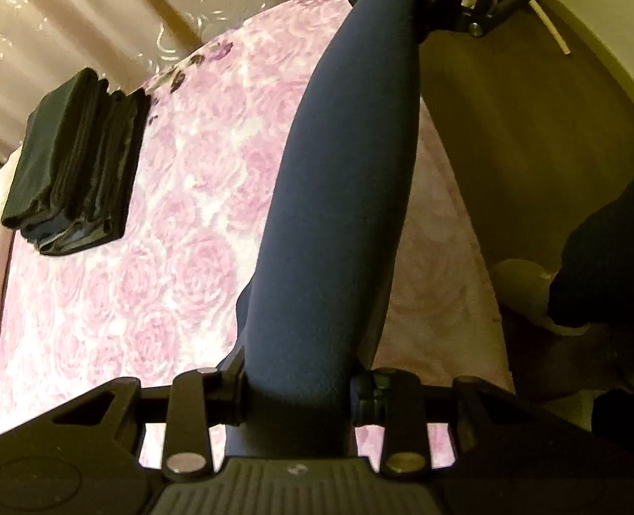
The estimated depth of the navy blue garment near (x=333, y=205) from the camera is 11.6 centimetres.
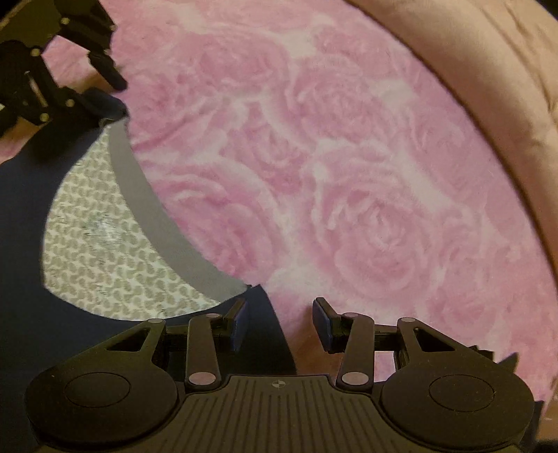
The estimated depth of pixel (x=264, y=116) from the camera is 21.3 centimetres.
